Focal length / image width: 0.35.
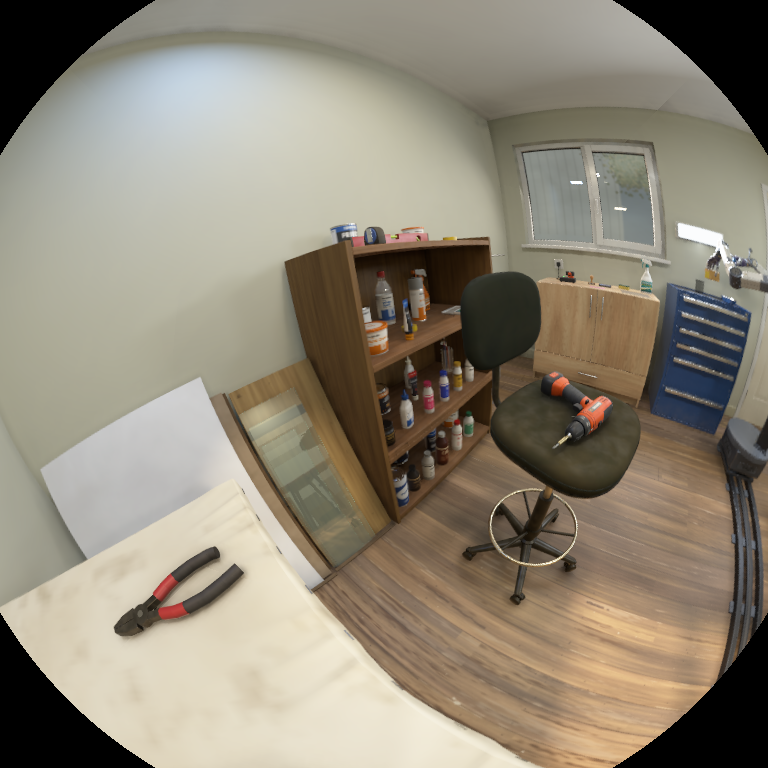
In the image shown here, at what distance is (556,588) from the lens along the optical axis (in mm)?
681

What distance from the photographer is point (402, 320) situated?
1254mm

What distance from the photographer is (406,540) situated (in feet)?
3.488

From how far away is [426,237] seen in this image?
110.4 centimetres

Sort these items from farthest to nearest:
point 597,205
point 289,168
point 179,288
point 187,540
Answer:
point 597,205
point 289,168
point 179,288
point 187,540

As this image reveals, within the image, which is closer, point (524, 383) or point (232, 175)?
point (232, 175)

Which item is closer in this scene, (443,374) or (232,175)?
(232,175)

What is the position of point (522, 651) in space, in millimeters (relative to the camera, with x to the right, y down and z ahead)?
(477, 921, 505)

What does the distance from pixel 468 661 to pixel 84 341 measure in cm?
166.3

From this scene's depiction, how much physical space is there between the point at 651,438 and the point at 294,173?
2.527 meters

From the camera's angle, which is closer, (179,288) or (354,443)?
(179,288)

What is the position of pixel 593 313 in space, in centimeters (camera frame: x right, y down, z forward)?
(153.3, -51.6, 150.8)

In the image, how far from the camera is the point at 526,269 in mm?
2153

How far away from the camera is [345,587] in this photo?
0.879 m

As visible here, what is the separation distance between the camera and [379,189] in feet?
3.664

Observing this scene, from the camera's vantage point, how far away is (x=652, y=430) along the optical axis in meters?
1.208

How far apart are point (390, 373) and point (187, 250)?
3.718ft

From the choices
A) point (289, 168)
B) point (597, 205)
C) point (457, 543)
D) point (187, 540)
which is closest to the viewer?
point (187, 540)

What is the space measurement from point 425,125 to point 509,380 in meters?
2.107

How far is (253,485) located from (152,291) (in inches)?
30.19

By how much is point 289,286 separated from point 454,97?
2137mm

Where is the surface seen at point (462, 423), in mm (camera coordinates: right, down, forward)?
(506, 255, 1674)

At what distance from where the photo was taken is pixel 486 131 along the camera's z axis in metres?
1.601
